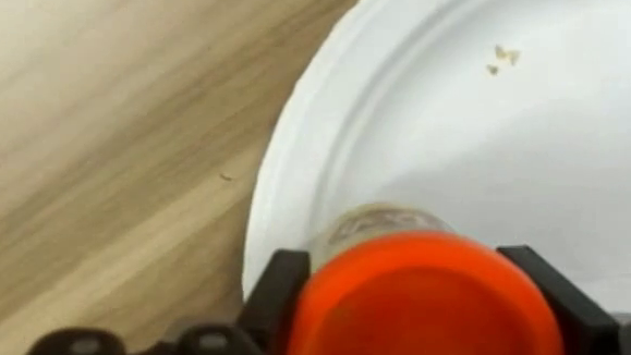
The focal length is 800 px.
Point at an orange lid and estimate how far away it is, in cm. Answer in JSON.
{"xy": [426, 353], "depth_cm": 15.0}
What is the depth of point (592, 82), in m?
0.221
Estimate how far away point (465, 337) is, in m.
0.149
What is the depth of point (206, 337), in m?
0.123
